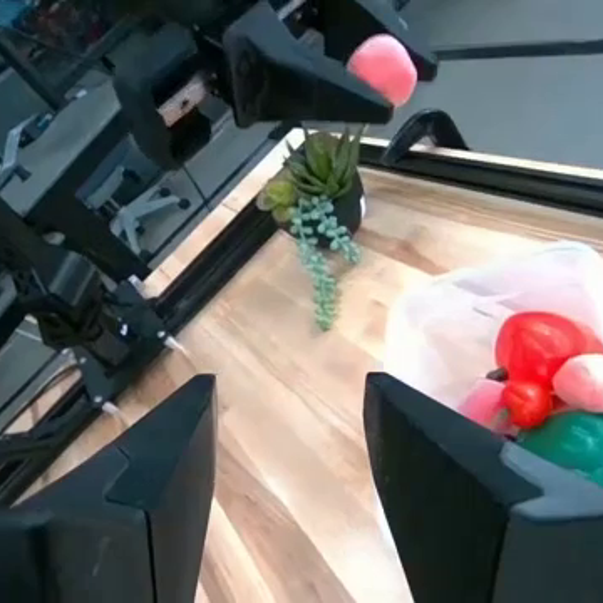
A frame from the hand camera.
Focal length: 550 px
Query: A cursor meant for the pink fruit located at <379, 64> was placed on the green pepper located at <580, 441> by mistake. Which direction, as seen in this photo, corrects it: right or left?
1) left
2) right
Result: 1)
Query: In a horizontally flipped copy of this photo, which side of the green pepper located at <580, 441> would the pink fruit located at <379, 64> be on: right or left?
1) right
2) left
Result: 1)
